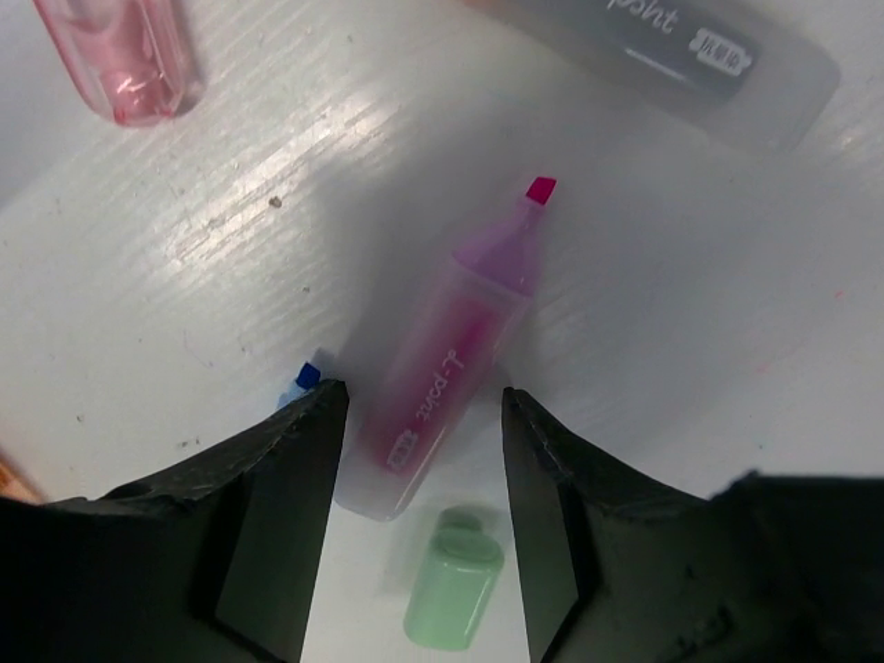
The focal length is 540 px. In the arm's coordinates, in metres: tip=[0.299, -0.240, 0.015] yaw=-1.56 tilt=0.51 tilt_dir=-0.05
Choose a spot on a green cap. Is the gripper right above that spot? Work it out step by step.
Green cap: pixel (462, 567)
Going straight down, the gripper lands at: (419, 397)
Error right in the image: about 0.012 m
Error up in the image: about -0.050 m
Image right, in the arm's axes = (cos(yaw), sin(yaw)) = (cos(-1.56), sin(-1.56)) = (0.011, -1.000)
Image up, in the arm's axes = (-sin(yaw), cos(yaw)) = (1.000, 0.011)
Move = error right * image right + error up * image up = 0.012 * (0.011, -1.000) + (-0.050) * (1.000, 0.011) = (-0.050, -0.013) m
Goal = tip + move = (0.299, -0.240) + (-0.050, -0.013) = (0.249, -0.253) m
Length of the move = sqrt((-0.050)^2 + (-0.013)^2) = 0.052 m
Lined up (within 0.02 m)? 0.052 >= 0.02, so no
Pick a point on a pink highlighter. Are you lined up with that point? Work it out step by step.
Pink highlighter: pixel (484, 296)
Going straight down, the gripper lands at: (419, 397)
Error right in the image: about 0.015 m
Error up in the image: about 0.032 m
Image right, in the arm's axes = (cos(yaw), sin(yaw)) = (cos(-1.56), sin(-1.56)) = (0.011, -1.000)
Image up, in the arm's axes = (-sin(yaw), cos(yaw)) = (1.000, 0.011)
Move = error right * image right + error up * image up = 0.015 * (0.011, -1.000) + 0.032 * (1.000, 0.011) = (0.032, -0.015) m
Goal = tip + move = (0.299, -0.240) + (0.032, -0.015) = (0.331, -0.255) m
Length of the move = sqrt(0.032^2 + (-0.015)^2) = 0.035 m
Lined up (within 0.02 m)? 0.035 >= 0.02, so no
